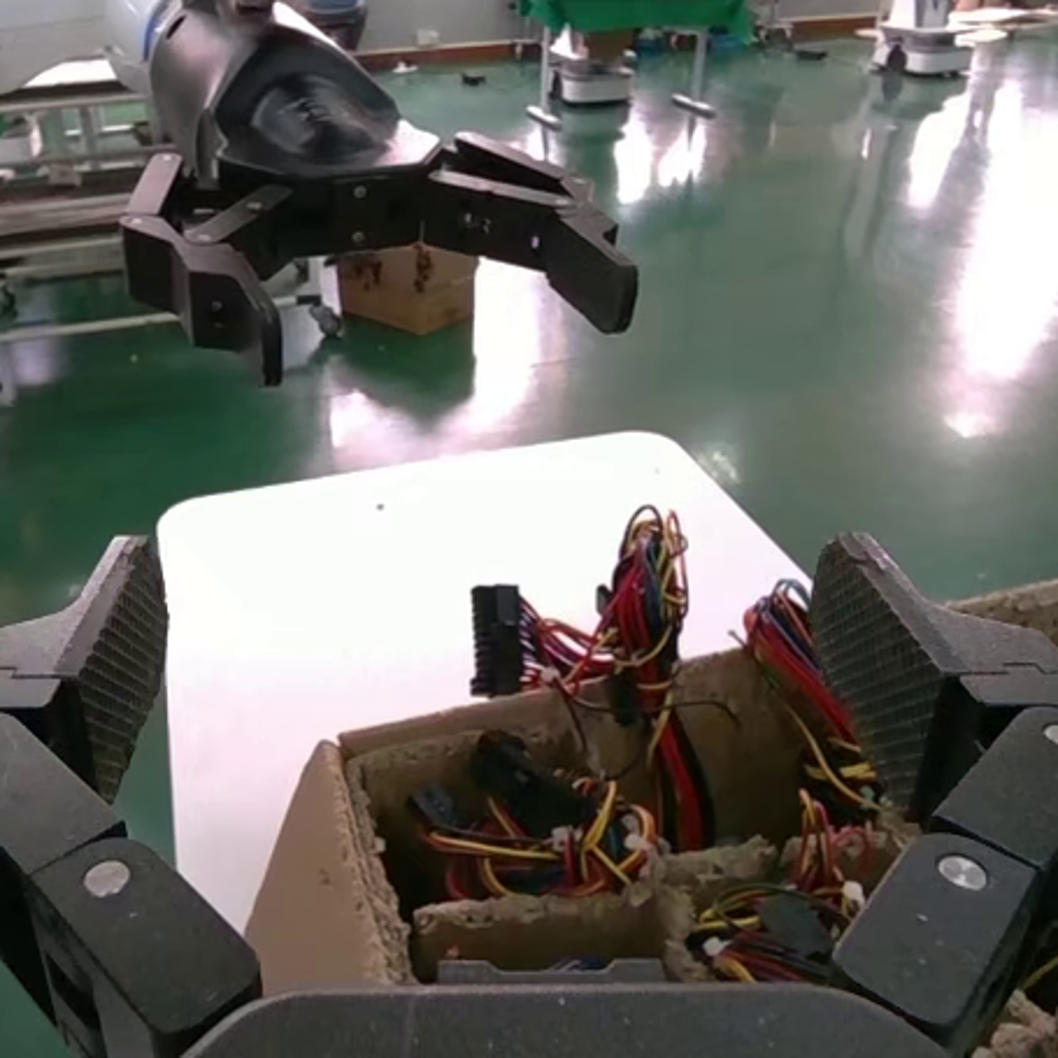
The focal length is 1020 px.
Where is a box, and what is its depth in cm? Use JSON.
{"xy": [405, 284], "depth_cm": 305.7}
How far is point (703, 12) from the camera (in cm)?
489.9
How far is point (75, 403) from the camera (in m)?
2.65
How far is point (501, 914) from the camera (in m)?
0.35
